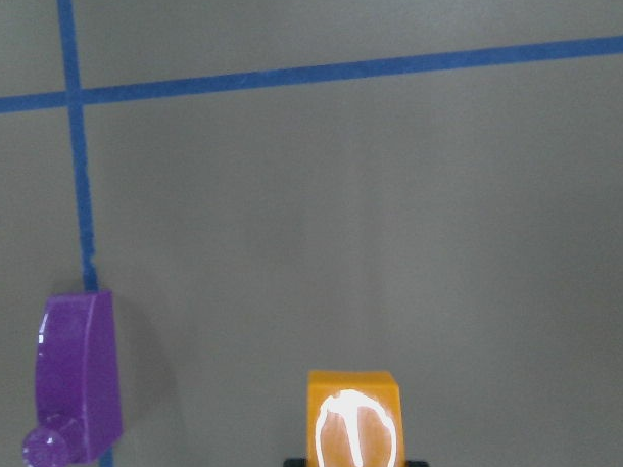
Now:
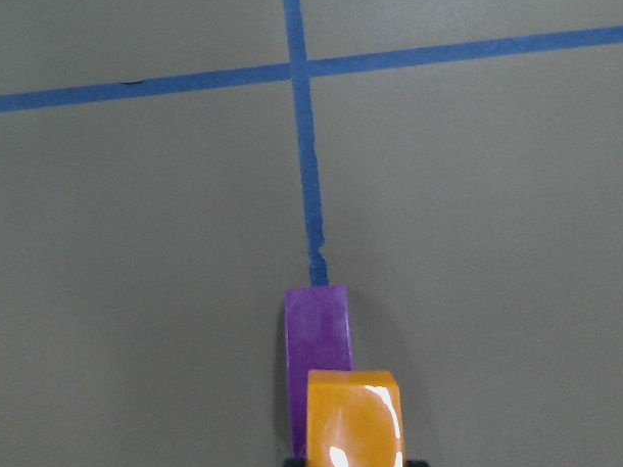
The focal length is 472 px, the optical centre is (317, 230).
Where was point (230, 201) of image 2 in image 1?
[18, 216]
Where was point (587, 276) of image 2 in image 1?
[312, 290]
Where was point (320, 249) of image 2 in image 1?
[91, 259]
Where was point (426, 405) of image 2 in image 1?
[174, 389]
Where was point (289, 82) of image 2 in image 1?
[65, 109]
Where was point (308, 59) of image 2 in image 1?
[83, 88]
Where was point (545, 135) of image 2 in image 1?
[285, 163]
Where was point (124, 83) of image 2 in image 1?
out of view
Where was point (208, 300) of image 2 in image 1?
[3, 299]
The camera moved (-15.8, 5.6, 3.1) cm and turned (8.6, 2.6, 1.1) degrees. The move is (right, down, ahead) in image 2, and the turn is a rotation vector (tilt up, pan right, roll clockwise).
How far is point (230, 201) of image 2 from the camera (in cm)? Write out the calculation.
In image 1: (18, 216)
Lens distortion: small
Corrected for the turn = (18, 216) rotated by (-8.6, -2.6, -1.1) degrees = (-15, 294)
Disparity in x = -15 - 230 = -245 px
Pixels from centre = -15 - 317 = -332 px
Depth = (focal length × move right - pixels from centre × move ahead) / disparity = (472 × (-15.8) - (-332) × 3.1) / (-245) = (-7457.6 - (-1029.2)) / (-245) = -6428.4 / (-245) = 26.2 cm
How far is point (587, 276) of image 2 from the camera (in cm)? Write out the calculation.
In image 1: (312, 290)
Lens distortion: small
Corrected for the turn = (312, 290) rotated by (-8.6, -2.6, -1.1) degrees = (292, 364)
Disparity in x = 292 - 587 = -295 px
Pixels from centre = 292 - 317 = -25 px
Depth = (focal length × move right - pixels from centre × move ahead) / disparity = (472 × (-15.8) - (-25) × 3.1) / (-295) = (-7457.6 - (-77.5)) / (-295) = -7380.1 / (-295) = 25.0 cm
